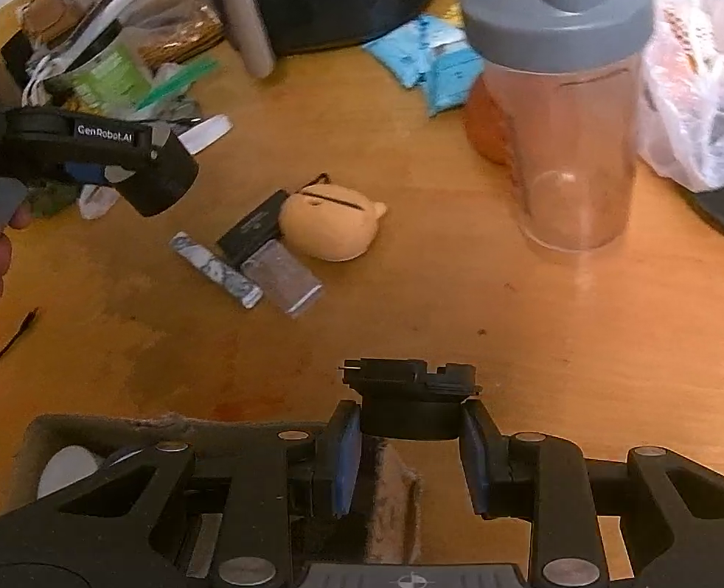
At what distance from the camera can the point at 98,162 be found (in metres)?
0.285

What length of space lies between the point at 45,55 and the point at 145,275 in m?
0.319

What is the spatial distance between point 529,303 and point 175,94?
0.492 metres

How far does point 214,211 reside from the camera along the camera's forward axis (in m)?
0.472

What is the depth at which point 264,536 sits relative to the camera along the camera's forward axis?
0.066 metres

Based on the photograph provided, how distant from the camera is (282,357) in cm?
36.1

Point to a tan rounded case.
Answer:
[329, 227]

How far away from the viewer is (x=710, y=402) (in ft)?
0.823

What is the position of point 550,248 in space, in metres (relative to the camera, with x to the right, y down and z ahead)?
(0.114, -0.028, 0.323)

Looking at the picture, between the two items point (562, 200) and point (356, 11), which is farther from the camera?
point (356, 11)

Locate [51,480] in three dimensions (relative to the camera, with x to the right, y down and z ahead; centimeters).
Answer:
(-18.6, 11.0, 27.7)

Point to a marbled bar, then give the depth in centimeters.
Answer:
(216,269), 41.2 centimeters

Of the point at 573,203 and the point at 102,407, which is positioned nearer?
the point at 573,203

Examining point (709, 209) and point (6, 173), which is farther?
point (709, 209)

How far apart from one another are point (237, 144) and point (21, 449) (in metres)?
0.347

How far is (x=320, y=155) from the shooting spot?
0.468m

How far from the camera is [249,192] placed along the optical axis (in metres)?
0.471

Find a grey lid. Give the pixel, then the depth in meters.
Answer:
[562,21], 0.189 meters

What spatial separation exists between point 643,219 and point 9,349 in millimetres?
567

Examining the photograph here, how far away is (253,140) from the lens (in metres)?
0.517
